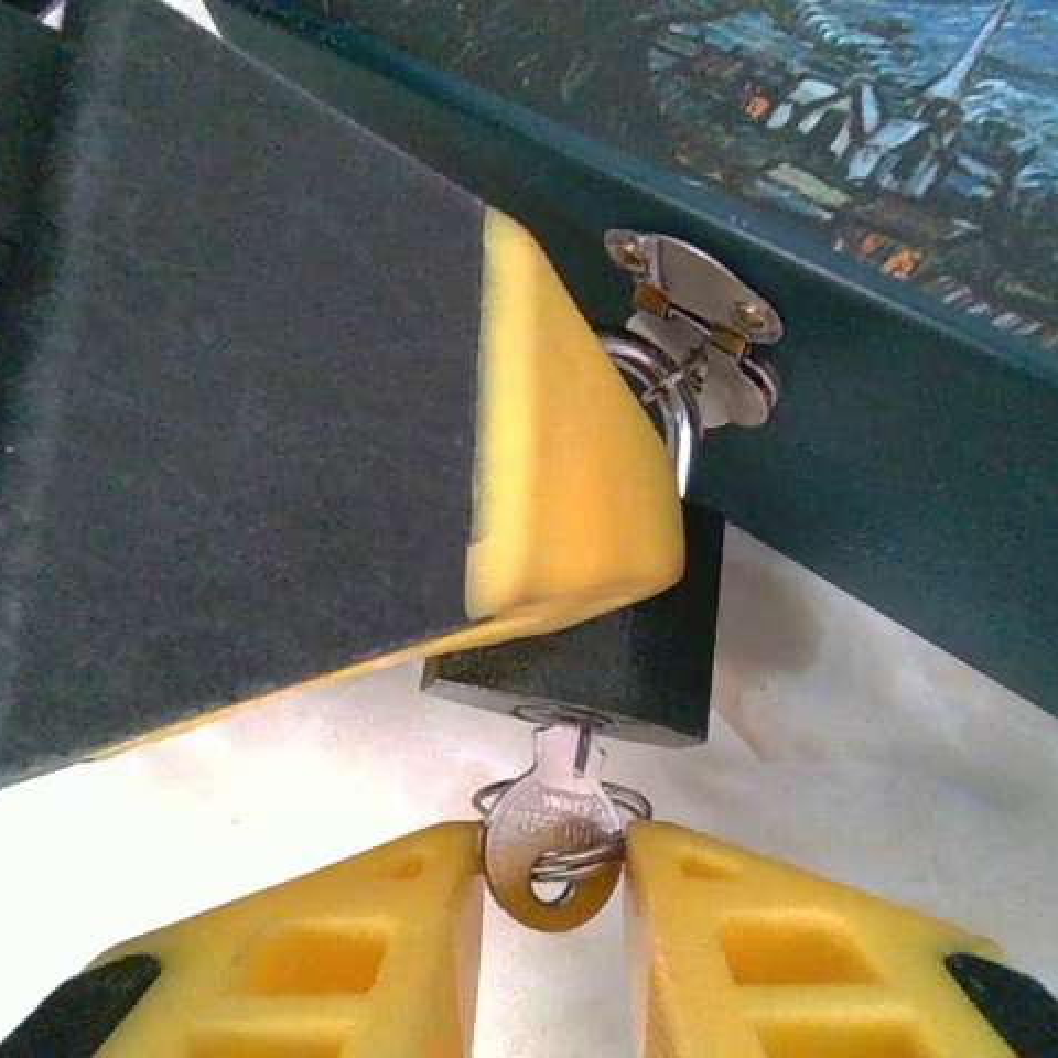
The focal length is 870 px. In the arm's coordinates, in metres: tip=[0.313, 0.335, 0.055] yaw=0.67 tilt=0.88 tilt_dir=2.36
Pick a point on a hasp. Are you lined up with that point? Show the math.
Hasp: at (695, 331)
Going straight down, the gripper lands at: (555, 865)
Gap right in the image ~ 0.019 m
Gap up in the image ~ 0.061 m
Image right, in the arm's axes = (cos(yaw), sin(yaw)) = (cos(0.67), sin(0.67)) = (0.784, 0.621)
Image up, in the arm's axes = (-sin(yaw), cos(yaw)) = (-0.621, 0.784)
Move = gap right * image right + gap up * image up = 0.019 * (0.784, 0.621) + 0.061 * (-0.621, 0.784) = (-0.023, 0.060) m
New position = tip + move = (0.313, 0.335) + (-0.023, 0.060) = (0.290, 0.395) m
Length of the move = sqrt((-0.023)**2 + 0.060**2) = 0.064 m
Lined up (within 0.02 m)? 0.064 >= 0.02, so no
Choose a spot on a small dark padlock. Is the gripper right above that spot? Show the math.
Small dark padlock: at (616, 655)
Going straight down, the gripper lands at: (555, 865)
Gap right in the image ~ 0.007 m
Gap up in the image ~ 0.022 m
Image right, in the arm's axes = (cos(yaw), sin(yaw)) = (cos(0.67), sin(0.67)) = (0.784, 0.621)
Image up, in the arm's axes = (-sin(yaw), cos(yaw)) = (-0.621, 0.784)
Move = gap right * image right + gap up * image up = 0.007 * (0.784, 0.621) + 0.022 * (-0.621, 0.784) = (-0.008, 0.022) m
New position = tip + move = (0.313, 0.335) + (-0.008, 0.022) = (0.305, 0.357) m
Length of the move = sqrt((-0.008)**2 + 0.022**2) = 0.023 m
Lined up (within 0.02 m)? 0.023 >= 0.02, so no
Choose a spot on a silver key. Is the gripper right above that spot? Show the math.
Silver key: at (556, 821)
Going straight down, the gripper lands at: (555, 865)
Gap right in the image ~ 0.000 m
Gap up in the image ~ 0.005 m
Image right, in the arm's axes = (cos(yaw), sin(yaw)) = (cos(0.67), sin(0.67)) = (0.784, 0.621)
Image up, in the arm's axes = (-sin(yaw), cos(yaw)) = (-0.621, 0.784)
Move = gap right * image right + gap up * image up = 0.000 * (0.784, 0.621) + 0.005 * (-0.621, 0.784) = (-0.003, 0.004) m
New position = tip + move = (0.313, 0.335) + (-0.003, 0.004) = (0.310, 0.339) m
Length of the move = sqrt((-0.003)**2 + 0.004**2) = 0.005 m
Lined up (within 0.02 m)? 0.005 < 0.02, so yes
